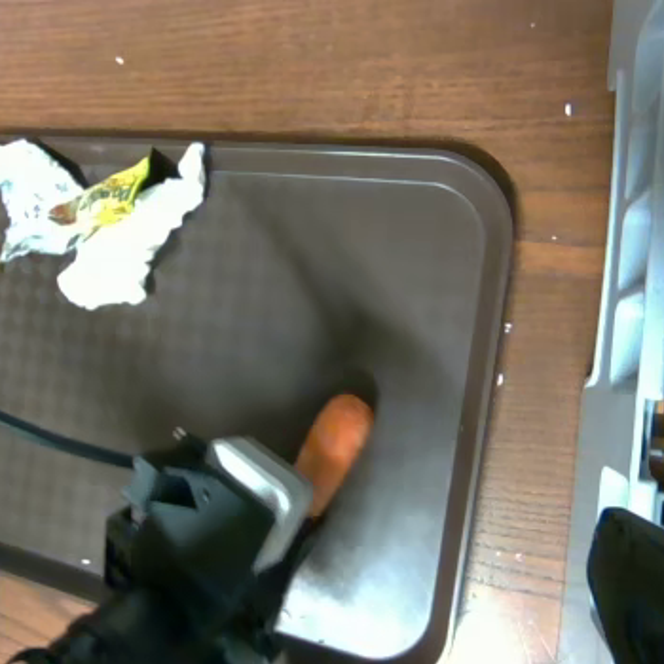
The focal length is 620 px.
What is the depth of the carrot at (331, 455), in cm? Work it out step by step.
Real size ≈ 2.7 cm
Edge pixels: (305, 441), (350, 466)
Size in the image = sqrt((350 - 305)^2 + (466 - 441)^2) = 51 px
Depth = focal length * real size / size in the image = 620 * 2.7 / 51 = 32.8 cm
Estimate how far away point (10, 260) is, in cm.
44.4
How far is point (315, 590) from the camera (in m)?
0.357
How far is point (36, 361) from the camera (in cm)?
43.3
